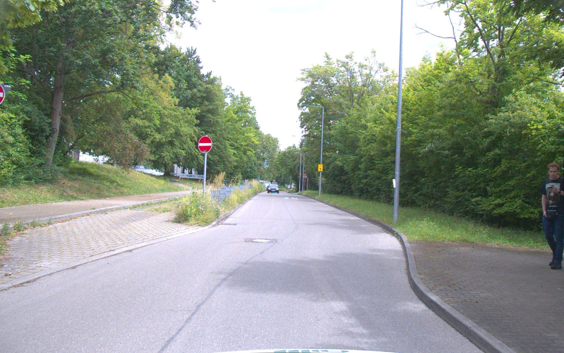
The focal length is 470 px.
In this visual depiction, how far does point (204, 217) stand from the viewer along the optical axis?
14.9 m

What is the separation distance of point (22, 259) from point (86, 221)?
5.99 meters

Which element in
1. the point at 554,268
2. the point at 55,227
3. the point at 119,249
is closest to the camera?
the point at 554,268

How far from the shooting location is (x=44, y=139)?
67.3ft

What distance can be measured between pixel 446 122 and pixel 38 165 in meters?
16.4

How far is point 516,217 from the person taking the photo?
13642 mm

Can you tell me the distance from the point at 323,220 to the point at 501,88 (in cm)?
760

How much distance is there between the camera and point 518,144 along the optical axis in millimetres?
13927

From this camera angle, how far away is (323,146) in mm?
51856

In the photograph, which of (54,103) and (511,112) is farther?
(54,103)

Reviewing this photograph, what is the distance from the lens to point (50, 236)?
10544mm

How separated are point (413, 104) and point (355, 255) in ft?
40.9

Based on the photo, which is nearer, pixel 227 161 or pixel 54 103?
pixel 54 103

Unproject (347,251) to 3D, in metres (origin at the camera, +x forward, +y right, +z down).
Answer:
(10.36, 1.33, 1.63)

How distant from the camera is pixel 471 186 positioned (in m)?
15.5

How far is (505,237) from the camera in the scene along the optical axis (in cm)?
1225

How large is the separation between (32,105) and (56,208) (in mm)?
6101

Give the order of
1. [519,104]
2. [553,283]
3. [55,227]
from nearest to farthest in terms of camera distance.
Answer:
1. [553,283]
2. [55,227]
3. [519,104]

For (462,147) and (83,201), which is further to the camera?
(83,201)

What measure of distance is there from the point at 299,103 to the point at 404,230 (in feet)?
125

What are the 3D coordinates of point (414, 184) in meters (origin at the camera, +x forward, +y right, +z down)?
(23.41, 6.29, 0.52)

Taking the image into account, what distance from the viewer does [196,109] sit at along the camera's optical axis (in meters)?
67.9

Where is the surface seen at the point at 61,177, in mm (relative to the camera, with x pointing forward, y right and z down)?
(21496, -10188, 186)
